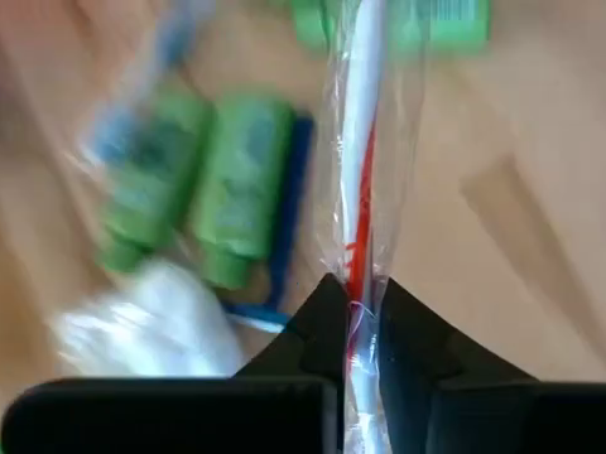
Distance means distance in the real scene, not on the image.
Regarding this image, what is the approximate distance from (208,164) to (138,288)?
0.225 feet

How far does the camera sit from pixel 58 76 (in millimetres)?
258

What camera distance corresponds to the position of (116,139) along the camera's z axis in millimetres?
227

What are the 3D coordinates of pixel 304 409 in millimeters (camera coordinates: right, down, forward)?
(0, 15, 34)

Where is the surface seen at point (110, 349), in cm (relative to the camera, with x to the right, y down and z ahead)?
(-9.4, 6.0, 20.1)

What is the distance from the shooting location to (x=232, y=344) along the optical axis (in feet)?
0.613

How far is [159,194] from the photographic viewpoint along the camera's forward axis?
0.662 ft

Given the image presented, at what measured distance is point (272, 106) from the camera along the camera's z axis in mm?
201

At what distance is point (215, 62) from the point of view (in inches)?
9.45

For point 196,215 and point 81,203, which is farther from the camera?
point 81,203

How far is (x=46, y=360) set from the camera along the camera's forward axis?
22.4 cm

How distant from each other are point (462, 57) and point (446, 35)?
0.74 inches

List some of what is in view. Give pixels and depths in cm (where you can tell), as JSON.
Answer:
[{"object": "clear-wrapped toothbrush", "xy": [357, 151]}, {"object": "white packet", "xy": [154, 320], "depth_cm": 19.1}, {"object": "handle", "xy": [357, 270]}]

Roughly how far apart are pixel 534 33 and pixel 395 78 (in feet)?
0.251

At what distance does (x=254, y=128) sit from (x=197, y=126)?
30mm

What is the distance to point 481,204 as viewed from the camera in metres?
0.199

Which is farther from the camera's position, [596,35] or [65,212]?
[65,212]

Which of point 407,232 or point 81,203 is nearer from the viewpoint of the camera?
point 407,232
